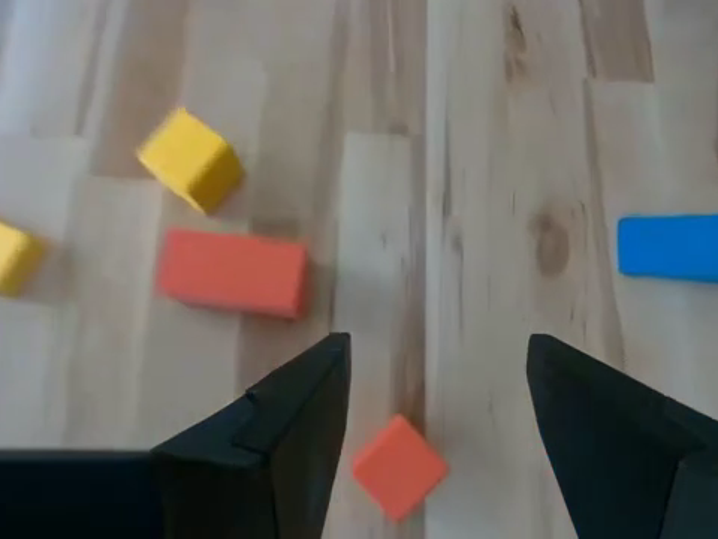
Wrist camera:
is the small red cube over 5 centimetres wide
Nope
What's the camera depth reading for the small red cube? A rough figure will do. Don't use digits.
Nineteen centimetres
